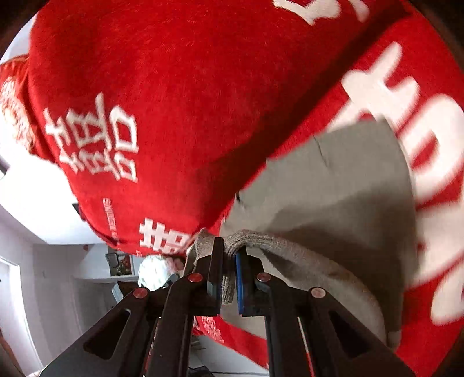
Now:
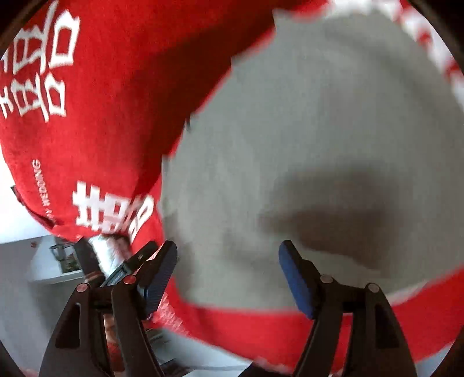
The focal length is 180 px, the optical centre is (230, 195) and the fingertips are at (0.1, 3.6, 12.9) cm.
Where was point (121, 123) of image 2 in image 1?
[185, 192]
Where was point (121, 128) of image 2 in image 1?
[185, 194]
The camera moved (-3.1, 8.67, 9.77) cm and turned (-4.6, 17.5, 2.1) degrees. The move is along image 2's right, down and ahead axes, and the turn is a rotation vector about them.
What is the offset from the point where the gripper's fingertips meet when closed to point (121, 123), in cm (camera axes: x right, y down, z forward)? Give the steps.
Same point in image 1: (185, 192)
Lens distortion: too large to triangulate
Estimated depth ~ 23.7 cm
Right of the camera ~ -17.8 cm
Down from the camera ~ -11.7 cm
Offset = (right, down, depth) - fingertips = (-17.8, -11.7, 23.7) - (0.1, 3.6, 12.9) = (-17.9, -15.3, 10.8) cm
Would closing now pinch that exact spot? no
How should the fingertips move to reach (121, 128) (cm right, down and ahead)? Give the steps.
Same point in image 1: (185, 194)
Lens distortion: too large to triangulate
Estimated depth ~ 24.4 cm
Right of the camera ~ -18.1 cm
Down from the camera ~ -11.2 cm
Offset = (right, down, depth) - fingertips = (-18.1, -11.2, 24.4) - (0.1, 3.6, 12.9) = (-18.2, -14.8, 11.5) cm
Would closing now pinch that exact spot? no
